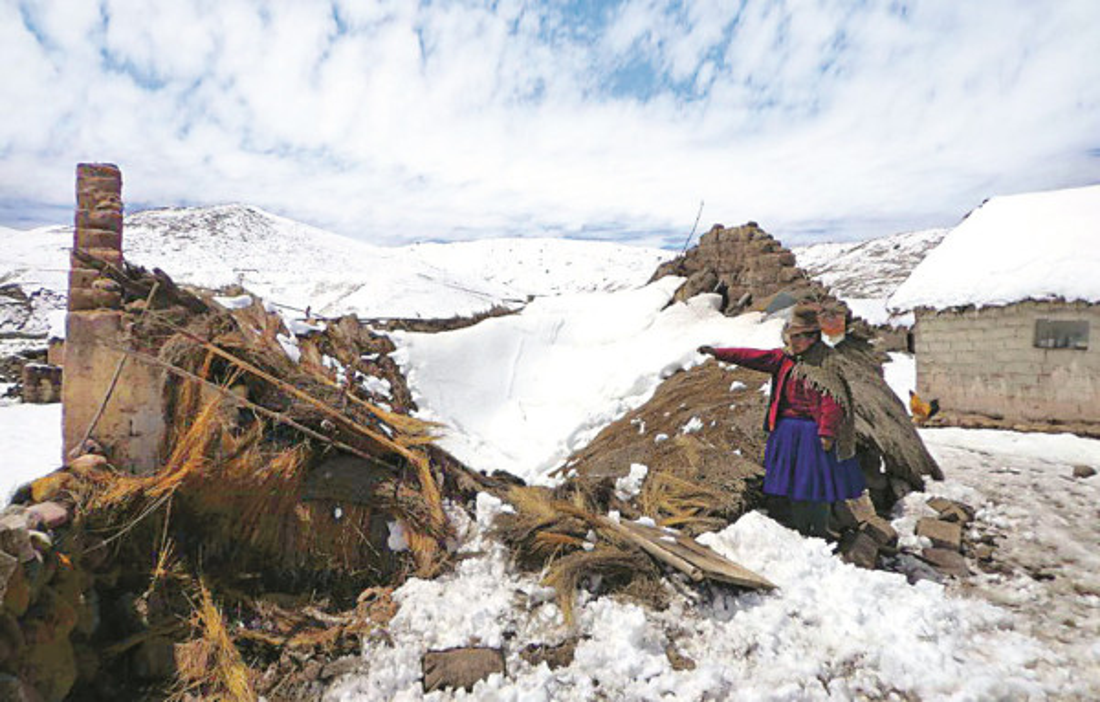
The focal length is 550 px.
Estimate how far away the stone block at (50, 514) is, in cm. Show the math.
Endpoints: (27, 512), (69, 512)
Physical span: about 17.8 cm
Apparent span = 69 - 27 = 42 px
Distance = focal length * physical span / apparent span = 550 * 17.8 / 42 = 233.1 cm
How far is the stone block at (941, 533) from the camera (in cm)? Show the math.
Endpoints: (914, 527), (962, 539)
Physical span: about 34.1 cm
Apparent span = sqrt((962 - 914)^2 + (539 - 527)^2) = 49 px
Distance = focal length * physical span / apparent span = 550 * 34.1 / 49 = 382.8 cm
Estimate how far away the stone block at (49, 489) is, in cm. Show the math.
Endpoints: (30, 486), (70, 486)
Physical span: about 18.5 cm
Apparent span = 70 - 30 = 40 px
Distance = focal length * physical span / apparent span = 550 * 18.5 / 40 = 254.4 cm
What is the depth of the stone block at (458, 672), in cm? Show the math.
Endpoints: (421, 670), (505, 666)
Physical span: about 38.1 cm
Apparent span = sqrt((505 - 421)^2 + (670 - 666)^2) = 84 px
Distance = focal length * physical span / apparent span = 550 * 38.1 / 84 = 249.5 cm
